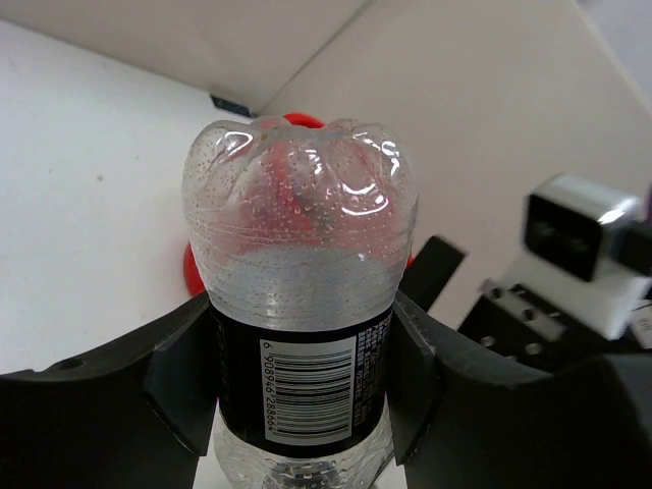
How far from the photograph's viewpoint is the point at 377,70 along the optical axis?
76.5 centimetres

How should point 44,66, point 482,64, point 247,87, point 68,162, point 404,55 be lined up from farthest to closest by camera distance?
point 247,87
point 404,55
point 482,64
point 44,66
point 68,162

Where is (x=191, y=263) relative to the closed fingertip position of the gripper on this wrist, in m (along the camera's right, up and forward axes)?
(-0.154, -0.002, 0.351)

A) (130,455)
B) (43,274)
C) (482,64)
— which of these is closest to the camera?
(130,455)

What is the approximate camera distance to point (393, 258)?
0.102 m

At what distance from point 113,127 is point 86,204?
0.139 m

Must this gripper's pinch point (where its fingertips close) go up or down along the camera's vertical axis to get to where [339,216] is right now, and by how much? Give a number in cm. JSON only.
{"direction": "up", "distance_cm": 2.4}

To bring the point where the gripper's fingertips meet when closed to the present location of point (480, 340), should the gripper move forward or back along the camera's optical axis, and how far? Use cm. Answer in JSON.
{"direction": "forward", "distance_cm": 7.6}

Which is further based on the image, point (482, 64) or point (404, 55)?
point (404, 55)

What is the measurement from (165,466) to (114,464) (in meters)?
0.020

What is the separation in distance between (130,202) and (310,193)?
1.546 feet

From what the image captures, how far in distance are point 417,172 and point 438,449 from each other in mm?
712

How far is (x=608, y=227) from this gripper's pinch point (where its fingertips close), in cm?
14.1

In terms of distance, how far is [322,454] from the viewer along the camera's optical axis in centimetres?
10.6

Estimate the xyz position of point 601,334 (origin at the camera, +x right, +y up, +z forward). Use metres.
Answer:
(0.133, -0.041, 0.186)

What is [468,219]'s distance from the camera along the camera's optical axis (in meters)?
0.692

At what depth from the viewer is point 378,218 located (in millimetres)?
95

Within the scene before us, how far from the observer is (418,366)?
8.5cm

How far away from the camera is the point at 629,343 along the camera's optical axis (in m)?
0.181

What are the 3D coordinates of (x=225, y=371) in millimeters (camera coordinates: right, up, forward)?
(-25, -33, 109)

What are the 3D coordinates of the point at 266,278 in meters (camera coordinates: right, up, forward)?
(-0.012, -0.007, 0.092)

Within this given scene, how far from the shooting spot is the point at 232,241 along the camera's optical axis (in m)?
0.092

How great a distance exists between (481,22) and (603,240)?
1.998ft

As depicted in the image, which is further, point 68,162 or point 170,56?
point 170,56

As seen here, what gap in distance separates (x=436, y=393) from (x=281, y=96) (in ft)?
2.973

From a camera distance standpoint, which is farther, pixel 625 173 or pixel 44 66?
pixel 625 173

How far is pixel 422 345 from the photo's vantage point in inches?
3.42
